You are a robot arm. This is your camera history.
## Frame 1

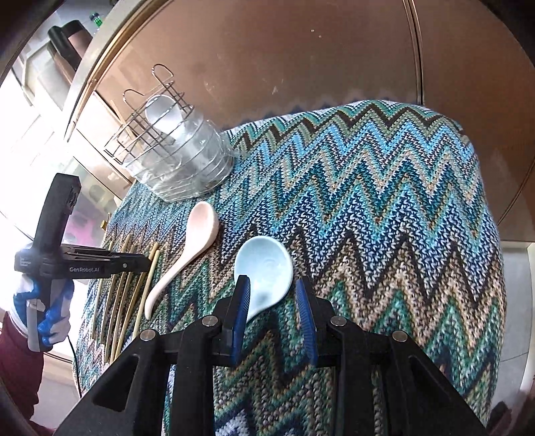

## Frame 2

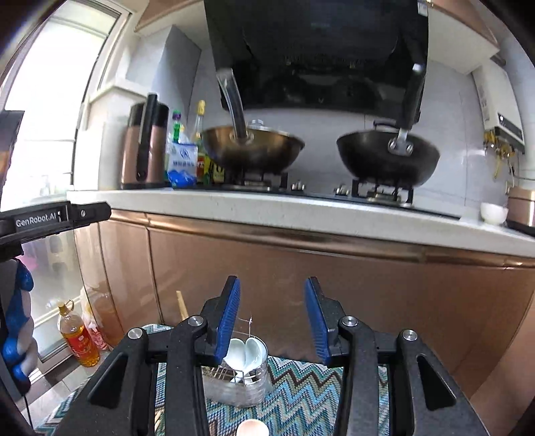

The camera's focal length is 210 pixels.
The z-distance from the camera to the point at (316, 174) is 849 mm.
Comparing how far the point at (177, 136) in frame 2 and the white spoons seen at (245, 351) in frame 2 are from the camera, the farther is the point at (177, 136) in frame 2.
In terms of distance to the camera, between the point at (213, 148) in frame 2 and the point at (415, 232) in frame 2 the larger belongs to the point at (213, 148) in frame 2.
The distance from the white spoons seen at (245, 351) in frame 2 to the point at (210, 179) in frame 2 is 706 mm.
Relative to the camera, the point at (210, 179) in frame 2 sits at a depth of 822 mm.
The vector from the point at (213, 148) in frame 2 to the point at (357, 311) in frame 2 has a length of 542 mm.
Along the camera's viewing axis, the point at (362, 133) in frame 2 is 428 mm out.
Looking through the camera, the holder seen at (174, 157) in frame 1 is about 192 mm away.
